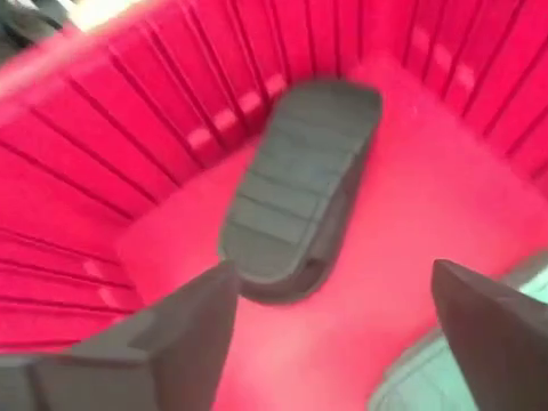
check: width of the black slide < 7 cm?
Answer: No.
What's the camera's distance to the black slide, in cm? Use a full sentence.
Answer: The camera sees the black slide at a depth of 30.7 cm.
